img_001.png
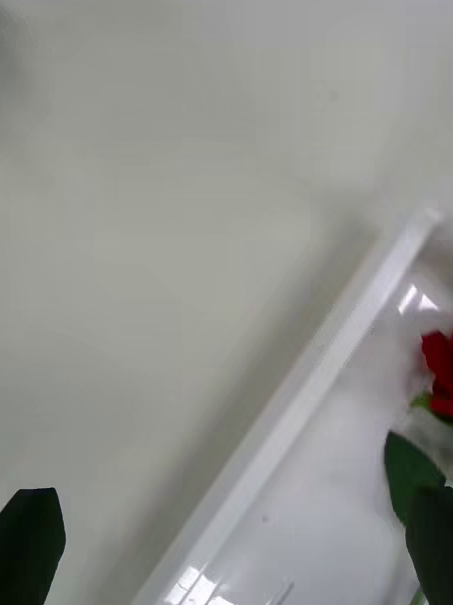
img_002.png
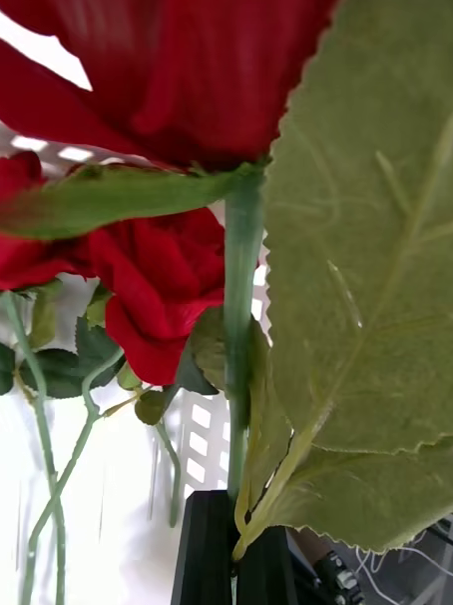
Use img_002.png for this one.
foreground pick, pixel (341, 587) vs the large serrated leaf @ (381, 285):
the large serrated leaf @ (381, 285)
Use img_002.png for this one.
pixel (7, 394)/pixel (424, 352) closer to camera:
pixel (424, 352)
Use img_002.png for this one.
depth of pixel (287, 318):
6.9 centimetres
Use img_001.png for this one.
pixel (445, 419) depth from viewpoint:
23.6 centimetres
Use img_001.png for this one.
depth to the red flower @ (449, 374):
22.0 centimetres
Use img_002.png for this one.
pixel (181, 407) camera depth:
33.9 centimetres
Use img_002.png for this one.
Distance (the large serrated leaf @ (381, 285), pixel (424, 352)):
1.3 centimetres
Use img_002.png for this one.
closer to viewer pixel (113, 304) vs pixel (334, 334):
pixel (334, 334)
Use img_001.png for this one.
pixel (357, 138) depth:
23.5 centimetres
